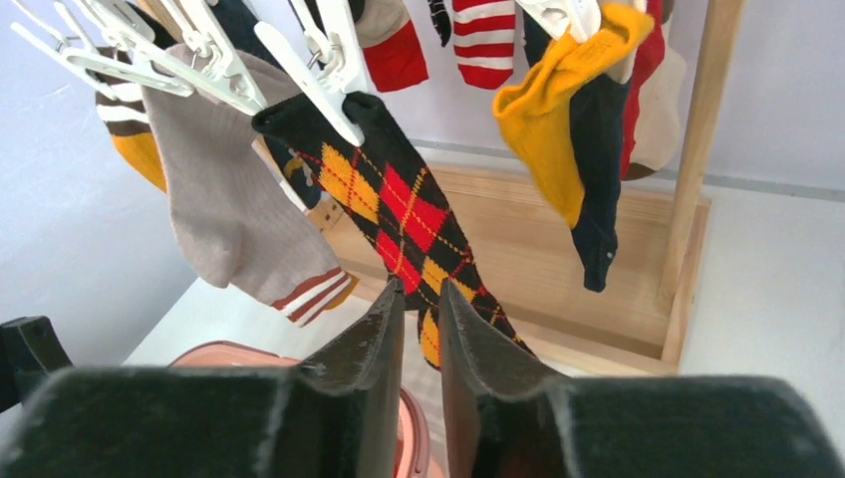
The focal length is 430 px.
**Question:** For which would a laser rangefinder at the camera measure a longer light flight time: the red sock located at (485, 54) or the yellow sock located at (532, 104)?
**Answer:** The red sock

**Question:** In a camera coordinate system whose z axis points into the scene, would the red sock located at (485, 54) sit at a higher z than the yellow sock located at (532, 104)?
**Answer:** Yes

